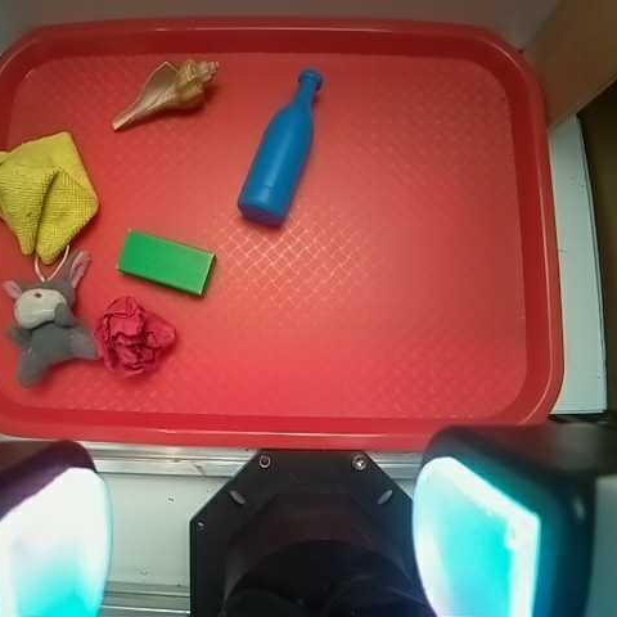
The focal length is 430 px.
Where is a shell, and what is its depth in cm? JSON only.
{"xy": [170, 89], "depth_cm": 29.7}
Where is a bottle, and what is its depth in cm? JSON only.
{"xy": [278, 163], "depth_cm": 27.6}
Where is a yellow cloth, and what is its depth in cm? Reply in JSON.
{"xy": [35, 185], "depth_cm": 27.9}
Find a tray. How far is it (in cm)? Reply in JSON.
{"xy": [375, 321], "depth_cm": 29.8}
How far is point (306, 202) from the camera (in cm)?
30.6
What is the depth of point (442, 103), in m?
0.31
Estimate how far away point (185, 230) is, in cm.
30.5
